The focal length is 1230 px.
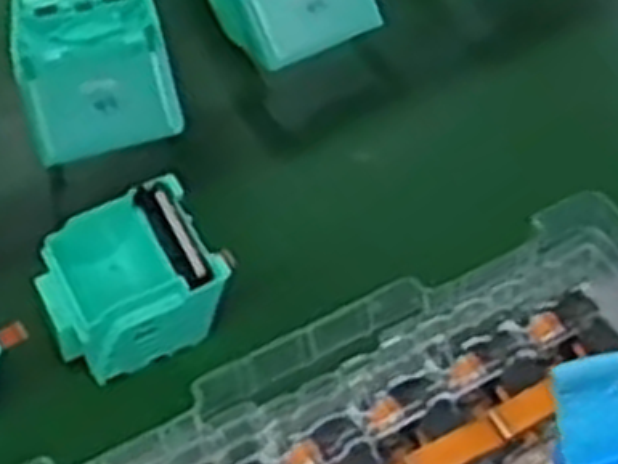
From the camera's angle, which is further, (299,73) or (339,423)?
(299,73)

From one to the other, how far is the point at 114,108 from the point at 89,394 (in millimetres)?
159

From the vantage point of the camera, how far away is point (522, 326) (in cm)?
45.1

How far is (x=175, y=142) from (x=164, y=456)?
311 mm

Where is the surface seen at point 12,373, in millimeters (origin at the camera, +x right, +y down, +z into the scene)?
(-140, 67, 604)

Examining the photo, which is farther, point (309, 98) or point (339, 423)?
point (309, 98)

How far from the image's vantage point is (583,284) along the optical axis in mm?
450

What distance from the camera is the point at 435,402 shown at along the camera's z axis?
43.8cm

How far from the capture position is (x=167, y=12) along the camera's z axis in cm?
81.3

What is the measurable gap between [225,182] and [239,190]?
0.01 meters

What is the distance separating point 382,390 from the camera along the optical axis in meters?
0.43

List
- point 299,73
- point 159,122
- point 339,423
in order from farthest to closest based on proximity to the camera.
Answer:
point 299,73
point 159,122
point 339,423

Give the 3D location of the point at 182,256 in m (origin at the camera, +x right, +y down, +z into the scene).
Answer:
(-0.060, 0.011, 0.600)

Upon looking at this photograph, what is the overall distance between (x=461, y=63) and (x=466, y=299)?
0.31 m

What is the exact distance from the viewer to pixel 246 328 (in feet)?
2.00

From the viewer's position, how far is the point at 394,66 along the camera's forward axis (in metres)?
0.74

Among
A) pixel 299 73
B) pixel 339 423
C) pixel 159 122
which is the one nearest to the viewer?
pixel 339 423

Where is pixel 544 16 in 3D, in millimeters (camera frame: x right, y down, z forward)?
(160, -145, 819)

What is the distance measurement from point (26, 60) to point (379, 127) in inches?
8.09

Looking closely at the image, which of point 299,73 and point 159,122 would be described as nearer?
point 159,122

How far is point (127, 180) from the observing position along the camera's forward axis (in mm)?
702

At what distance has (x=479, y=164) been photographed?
67.2 centimetres

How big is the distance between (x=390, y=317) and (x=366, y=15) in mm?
319
